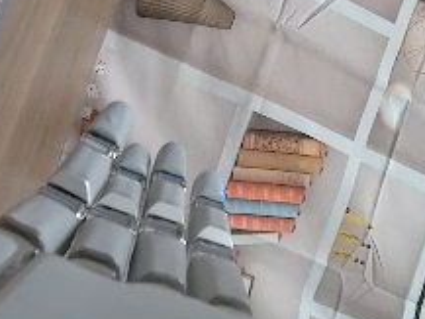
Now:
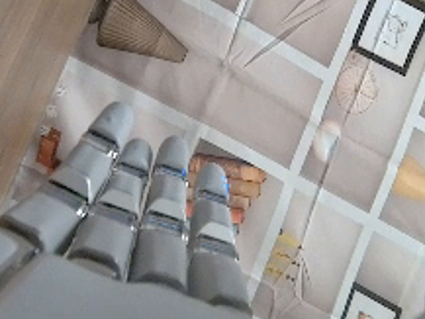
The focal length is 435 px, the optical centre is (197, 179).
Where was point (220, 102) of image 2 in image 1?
[274, 70]
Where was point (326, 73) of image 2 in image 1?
[391, 29]
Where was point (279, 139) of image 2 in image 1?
[341, 108]
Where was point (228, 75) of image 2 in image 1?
[281, 39]
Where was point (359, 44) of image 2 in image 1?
out of view
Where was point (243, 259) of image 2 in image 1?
[307, 242]
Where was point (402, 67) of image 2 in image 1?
out of view
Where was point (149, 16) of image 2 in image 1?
out of view
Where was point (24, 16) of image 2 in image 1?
out of view
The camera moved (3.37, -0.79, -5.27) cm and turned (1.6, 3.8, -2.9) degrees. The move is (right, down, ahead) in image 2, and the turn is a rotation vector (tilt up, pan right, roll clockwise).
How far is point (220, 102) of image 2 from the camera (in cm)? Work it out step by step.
Match in image 1: (274, 70)
Lens distortion: small, but non-square pixels can throw off triangulation
Depth ≈ 61.4 cm
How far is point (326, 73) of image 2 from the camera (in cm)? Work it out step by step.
Match in image 1: (391, 29)
Lens distortion: small, but non-square pixels can throw off triangulation
Depth ≈ 64.0 cm
